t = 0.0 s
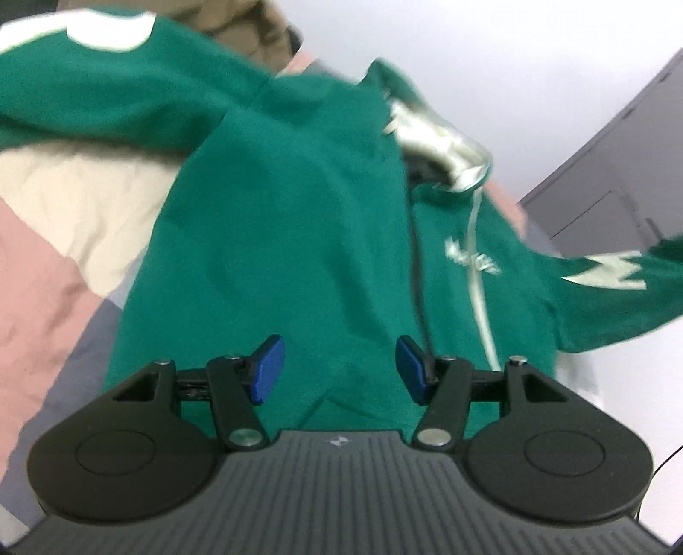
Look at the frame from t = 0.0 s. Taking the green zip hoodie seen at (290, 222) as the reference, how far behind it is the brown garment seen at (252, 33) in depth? Approximately 6 inches.
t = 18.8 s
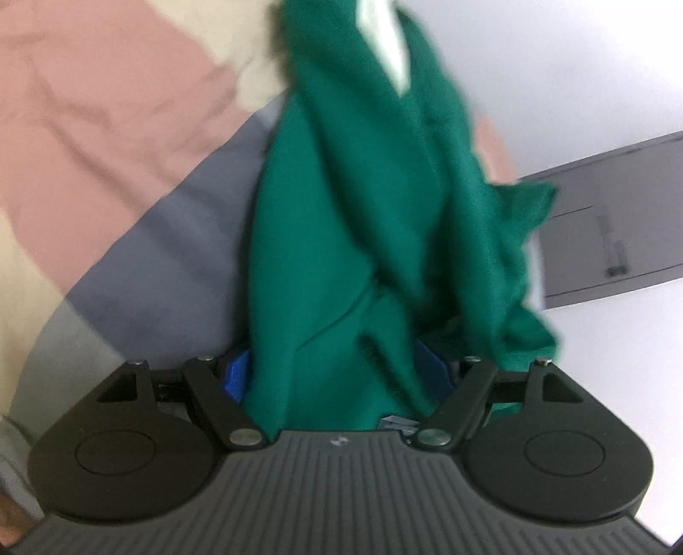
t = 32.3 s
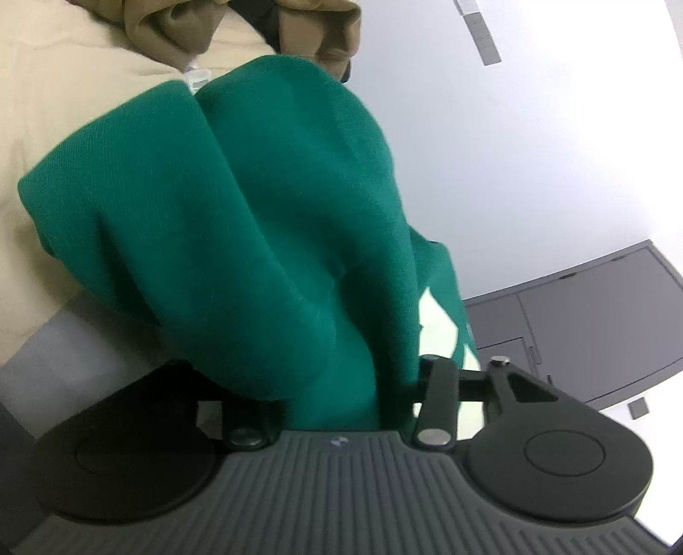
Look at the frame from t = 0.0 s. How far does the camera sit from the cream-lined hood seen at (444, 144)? Approximately 19 inches.
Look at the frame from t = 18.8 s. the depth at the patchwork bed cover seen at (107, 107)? Approximately 4 inches.
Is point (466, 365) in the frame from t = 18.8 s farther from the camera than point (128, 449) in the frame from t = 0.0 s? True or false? True.
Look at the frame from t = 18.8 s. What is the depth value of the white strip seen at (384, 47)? Approximately 9 inches.
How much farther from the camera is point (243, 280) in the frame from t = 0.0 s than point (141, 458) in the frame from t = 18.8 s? 6 inches.
